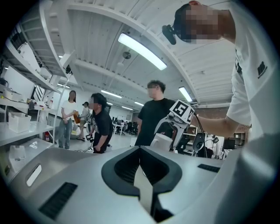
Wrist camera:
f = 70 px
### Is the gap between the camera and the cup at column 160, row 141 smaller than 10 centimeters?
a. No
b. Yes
a. No

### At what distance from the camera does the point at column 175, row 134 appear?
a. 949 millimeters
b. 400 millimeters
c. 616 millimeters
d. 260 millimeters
d. 260 millimeters

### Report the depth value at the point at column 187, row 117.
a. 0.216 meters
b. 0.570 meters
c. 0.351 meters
a. 0.216 meters

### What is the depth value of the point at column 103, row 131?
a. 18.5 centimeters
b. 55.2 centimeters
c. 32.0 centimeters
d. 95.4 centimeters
d. 95.4 centimeters

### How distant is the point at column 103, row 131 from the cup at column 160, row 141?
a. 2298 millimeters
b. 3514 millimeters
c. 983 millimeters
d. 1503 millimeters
c. 983 millimeters

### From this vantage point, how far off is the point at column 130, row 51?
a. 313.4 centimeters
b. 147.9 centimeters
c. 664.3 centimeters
b. 147.9 centimeters

